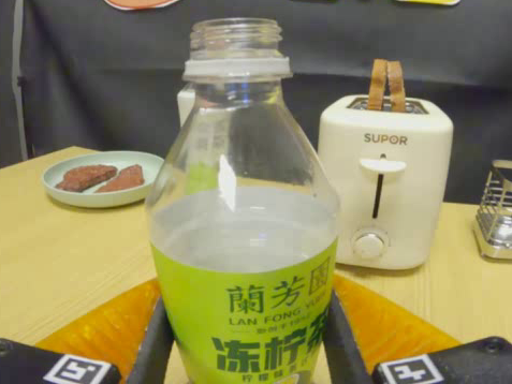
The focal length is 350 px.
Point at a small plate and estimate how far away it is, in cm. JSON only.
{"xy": [86, 197], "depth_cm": 43.3}
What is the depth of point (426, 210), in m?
0.290
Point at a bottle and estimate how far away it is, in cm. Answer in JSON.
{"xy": [244, 197], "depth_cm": 9.4}
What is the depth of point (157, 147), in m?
0.728
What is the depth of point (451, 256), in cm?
33.4
